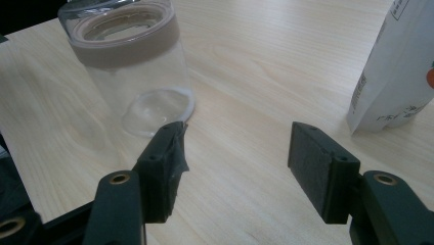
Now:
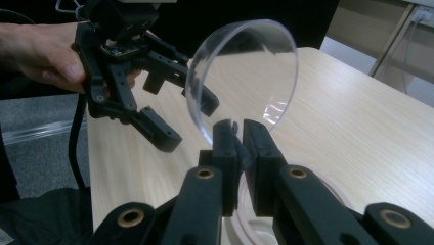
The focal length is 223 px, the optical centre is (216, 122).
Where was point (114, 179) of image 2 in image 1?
[19, 108]
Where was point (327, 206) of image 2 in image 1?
on the gripper
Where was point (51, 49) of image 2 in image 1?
out of view
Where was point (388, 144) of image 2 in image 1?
[267, 11]
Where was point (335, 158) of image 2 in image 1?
[221, 33]
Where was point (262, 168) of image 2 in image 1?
on the gripper
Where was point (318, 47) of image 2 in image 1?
out of view
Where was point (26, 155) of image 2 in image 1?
out of view
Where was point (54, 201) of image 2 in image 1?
out of view
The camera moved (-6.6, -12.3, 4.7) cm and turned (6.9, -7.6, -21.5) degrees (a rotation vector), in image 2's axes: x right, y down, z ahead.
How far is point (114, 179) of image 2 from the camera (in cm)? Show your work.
Same point in image 1: (19, 108)
Lens distortion: small
Without the rotation = (19, 108) rotated by (-6.9, 7.6, 21.5) degrees = (80, 76)
Parallax in y = 76 - 179 = -103 px
Pixels from centre = 76 - 122 = -46 px
Depth = (focal length × move down - pixels from centre × move ahead) / parallax = (223 × (-12.3) - (-46) × 4.7) / (-103) = (-2742.9 - (-216.2)) / (-103) = -2526.7 / (-103) = 24.5 cm
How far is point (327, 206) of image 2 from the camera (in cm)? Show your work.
Same point in image 1: it moves with the camera, so can't triangulate
Depth ≈ 5.5 cm
